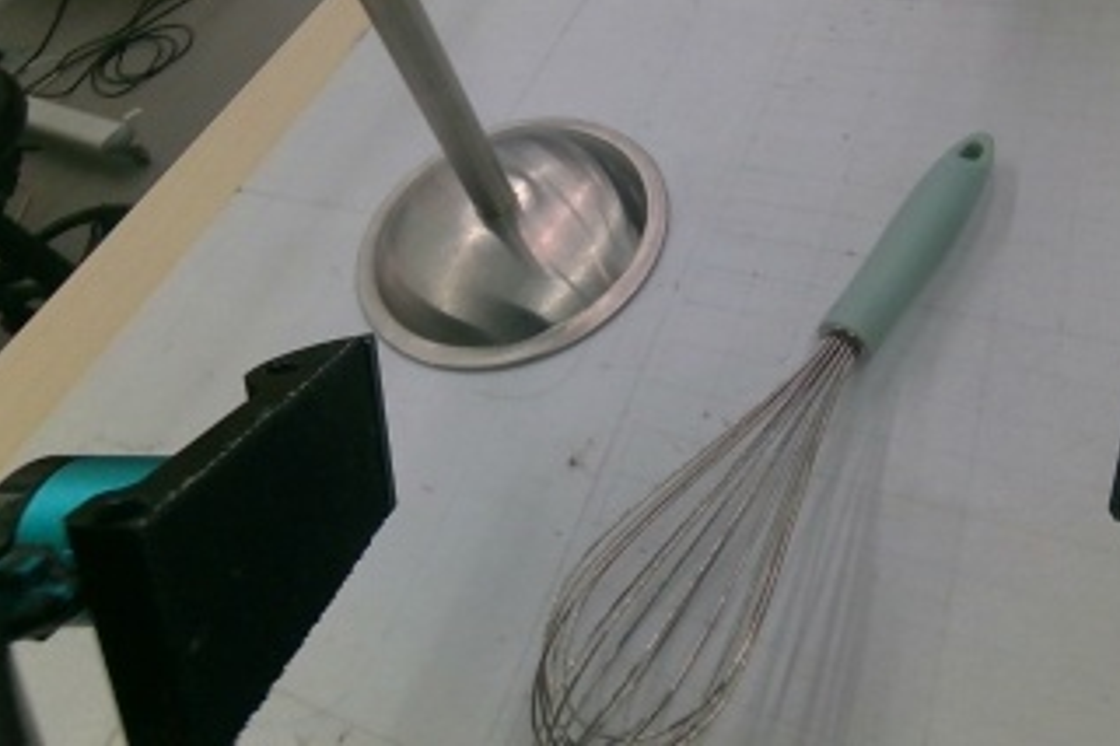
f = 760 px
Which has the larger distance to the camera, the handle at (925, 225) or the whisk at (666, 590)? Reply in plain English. In terms of distance to the camera, between the handle at (925, 225) and the whisk at (666, 590) the larger belongs to the handle.
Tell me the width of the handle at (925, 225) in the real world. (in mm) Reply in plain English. The real-world width of the handle at (925, 225) is close to 25 millimeters.
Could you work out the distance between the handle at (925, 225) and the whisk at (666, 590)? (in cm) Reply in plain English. The distance separating the handle at (925, 225) and the whisk at (666, 590) is roughly 17 centimeters.
